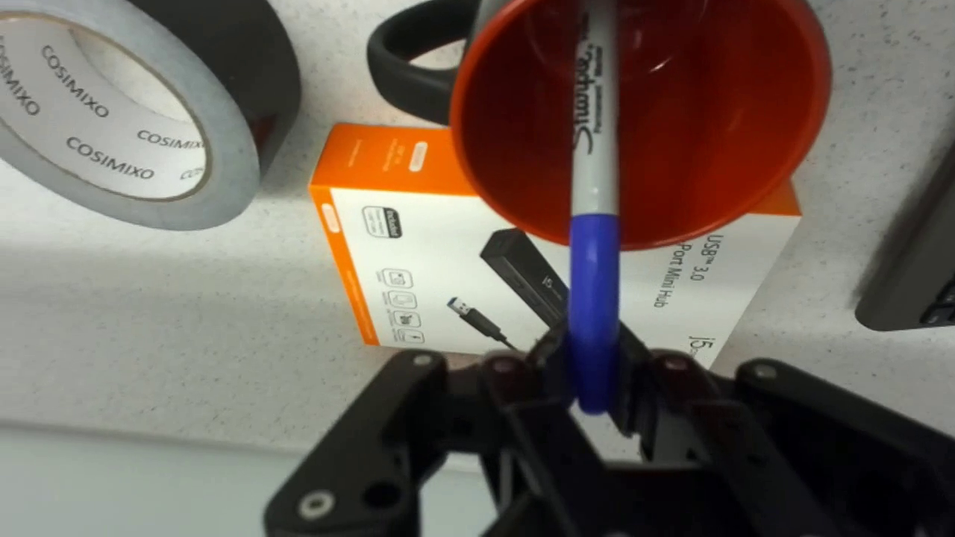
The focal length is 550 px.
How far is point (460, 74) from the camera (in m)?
0.126
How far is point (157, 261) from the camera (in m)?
0.356
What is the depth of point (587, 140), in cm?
15.4
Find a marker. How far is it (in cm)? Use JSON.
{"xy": [594, 275], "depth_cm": 15.1}
